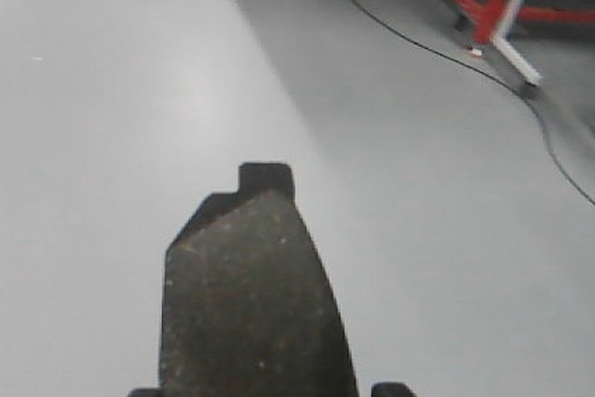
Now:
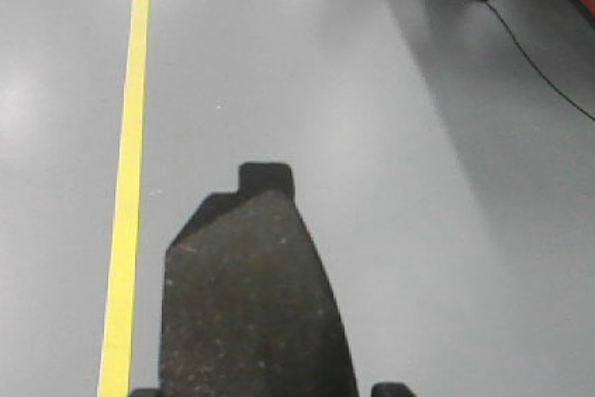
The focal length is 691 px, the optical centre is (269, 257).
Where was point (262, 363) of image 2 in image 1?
moved
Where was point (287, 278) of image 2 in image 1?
moved
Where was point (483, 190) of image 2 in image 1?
[305, 110]
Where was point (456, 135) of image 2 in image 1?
[276, 62]
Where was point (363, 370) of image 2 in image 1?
hidden
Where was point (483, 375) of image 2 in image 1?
hidden
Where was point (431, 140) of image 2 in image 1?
[252, 69]
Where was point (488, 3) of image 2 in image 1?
out of view
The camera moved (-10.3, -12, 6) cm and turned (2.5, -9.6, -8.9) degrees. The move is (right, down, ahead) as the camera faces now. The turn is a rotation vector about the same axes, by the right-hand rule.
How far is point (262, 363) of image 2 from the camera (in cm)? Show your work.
Match in image 1: it moved, so can't triangulate
Estimated depth ≈ 12.7 cm
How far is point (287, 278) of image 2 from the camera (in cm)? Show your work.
Match in image 1: it moved, so can't triangulate
Estimated depth ≈ 13.6 cm
